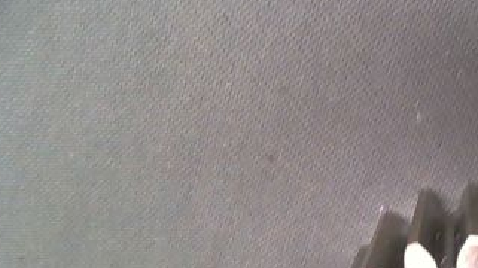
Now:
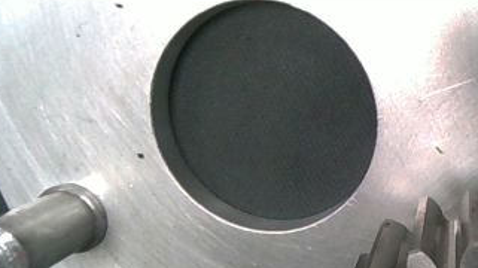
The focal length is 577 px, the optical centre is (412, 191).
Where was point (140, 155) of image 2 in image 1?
out of view
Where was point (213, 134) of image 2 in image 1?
out of view
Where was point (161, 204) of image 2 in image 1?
out of view
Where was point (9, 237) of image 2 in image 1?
out of view
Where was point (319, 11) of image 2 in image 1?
out of view
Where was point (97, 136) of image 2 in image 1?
out of view
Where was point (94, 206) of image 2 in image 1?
out of view
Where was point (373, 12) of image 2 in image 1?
out of view
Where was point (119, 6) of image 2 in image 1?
out of view
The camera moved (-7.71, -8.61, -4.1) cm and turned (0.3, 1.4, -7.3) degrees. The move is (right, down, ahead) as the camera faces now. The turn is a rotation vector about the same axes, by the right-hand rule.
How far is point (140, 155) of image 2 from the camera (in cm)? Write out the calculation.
In image 1: out of view, so can't triangulate
Depth ≈ 13.1 cm
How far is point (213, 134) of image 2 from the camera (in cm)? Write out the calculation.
In image 1: out of view, so can't triangulate
Depth ≈ 13.5 cm
